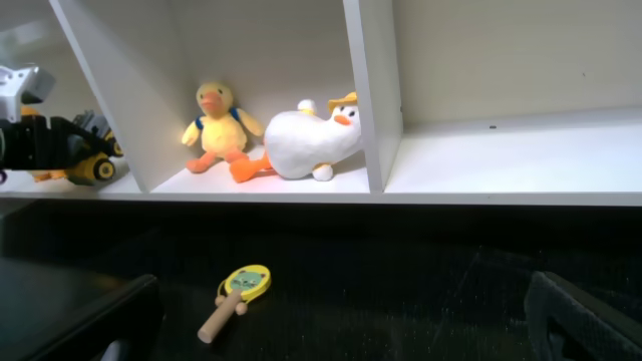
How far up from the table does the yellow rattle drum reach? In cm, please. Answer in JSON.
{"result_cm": 1.8}
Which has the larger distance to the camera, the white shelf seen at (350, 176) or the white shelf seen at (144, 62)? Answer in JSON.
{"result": "white shelf seen at (144, 62)"}
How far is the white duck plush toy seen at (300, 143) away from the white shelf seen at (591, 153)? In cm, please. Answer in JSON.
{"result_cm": 28.1}
